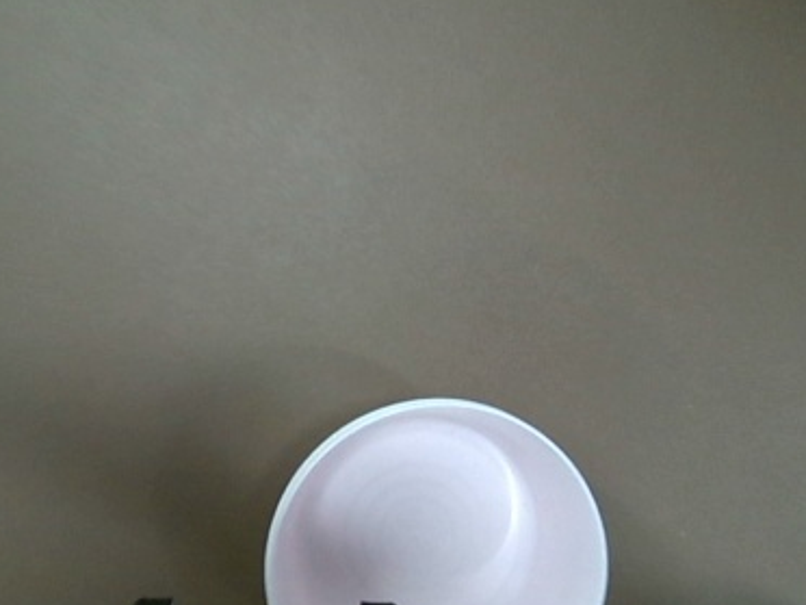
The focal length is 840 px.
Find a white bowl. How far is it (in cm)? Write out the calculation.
Pixel: (445, 510)
Endpoints: (265, 561), (605, 561)
Span in the image = 605 - 265 = 340 px
True span ~ 13.0 cm
Distance = focal length * true span / span in the image = 840 * 13.0 / 340 = 32.1 cm
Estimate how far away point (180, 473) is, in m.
0.339
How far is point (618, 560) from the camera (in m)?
0.355
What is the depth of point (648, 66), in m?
0.340
